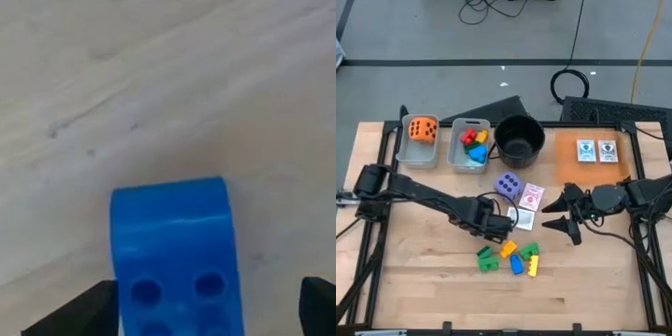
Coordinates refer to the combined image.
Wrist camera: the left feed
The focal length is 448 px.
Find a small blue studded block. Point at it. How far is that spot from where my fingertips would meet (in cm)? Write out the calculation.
Where the fingertips would meet: pixel (207, 293), depth ≈ 11.0 cm
Small blue studded block: pixel (174, 294), depth ≈ 11.0 cm
Forward = object depth - fingertip depth = 11.0 - 11.0 = 0.0 cm
Right of the fingertips ≈ -0.8 cm
Down from the fingertips ≈ 0.0 cm
Straight-line distance = √(forward² + right² + down²) = √(0.0² + (-0.8)² + 0.0²) = 0.8 cm
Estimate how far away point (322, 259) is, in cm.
13.5
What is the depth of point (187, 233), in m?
0.11
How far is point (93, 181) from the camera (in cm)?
13.5
